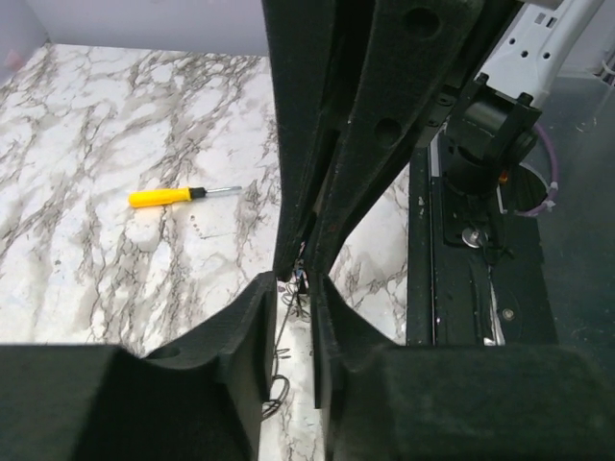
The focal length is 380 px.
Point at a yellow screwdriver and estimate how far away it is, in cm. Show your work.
Location: (165, 197)
Opposite edges: (128, 200), (238, 191)
Span in pixels = sqrt((238 - 128)^2 + (200 - 191)^2) = 110 px
Real span: about 14.1 cm
Depth = focal length * real span / span in pixels = 380 * 14.1 / 110 = 48.7 cm
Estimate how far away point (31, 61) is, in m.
0.696
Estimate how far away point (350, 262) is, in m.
0.443
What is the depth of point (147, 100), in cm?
62.2
